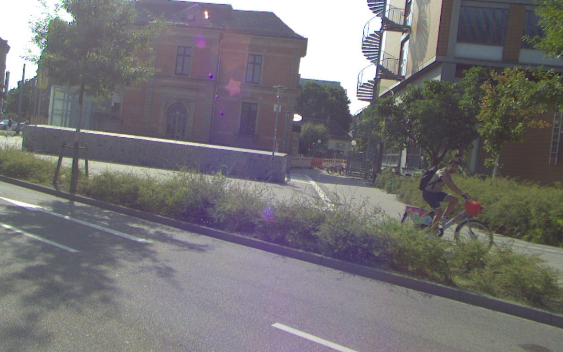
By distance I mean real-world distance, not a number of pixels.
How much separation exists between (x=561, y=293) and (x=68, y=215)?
808 cm

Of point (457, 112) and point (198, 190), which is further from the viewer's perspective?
point (457, 112)

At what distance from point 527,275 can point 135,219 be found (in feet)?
22.0

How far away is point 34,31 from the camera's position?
452 inches

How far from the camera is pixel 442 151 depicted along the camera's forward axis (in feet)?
100.0

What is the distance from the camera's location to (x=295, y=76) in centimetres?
4039

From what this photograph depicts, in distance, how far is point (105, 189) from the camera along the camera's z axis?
10.9m

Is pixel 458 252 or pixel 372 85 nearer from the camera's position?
pixel 458 252

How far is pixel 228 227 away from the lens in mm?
9098

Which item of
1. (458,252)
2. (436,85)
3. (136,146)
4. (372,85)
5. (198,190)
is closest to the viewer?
(458,252)

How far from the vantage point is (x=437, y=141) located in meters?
26.9

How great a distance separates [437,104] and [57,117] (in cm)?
2501

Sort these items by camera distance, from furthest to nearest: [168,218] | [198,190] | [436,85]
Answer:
[436,85], [198,190], [168,218]

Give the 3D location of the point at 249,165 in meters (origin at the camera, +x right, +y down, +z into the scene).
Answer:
(-1.56, -0.46, 22.24)

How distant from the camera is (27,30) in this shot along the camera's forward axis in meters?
11.4

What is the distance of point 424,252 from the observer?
7250 mm

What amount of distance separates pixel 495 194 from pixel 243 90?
96.5ft

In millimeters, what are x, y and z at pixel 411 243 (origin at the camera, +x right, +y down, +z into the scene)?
(1942, 976, 7418)

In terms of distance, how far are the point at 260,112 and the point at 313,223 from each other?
107 ft

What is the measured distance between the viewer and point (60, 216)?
8.40 m

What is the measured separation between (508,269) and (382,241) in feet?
5.79

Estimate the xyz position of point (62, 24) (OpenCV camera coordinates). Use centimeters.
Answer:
(-591, -393, 1206)

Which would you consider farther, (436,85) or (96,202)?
(436,85)
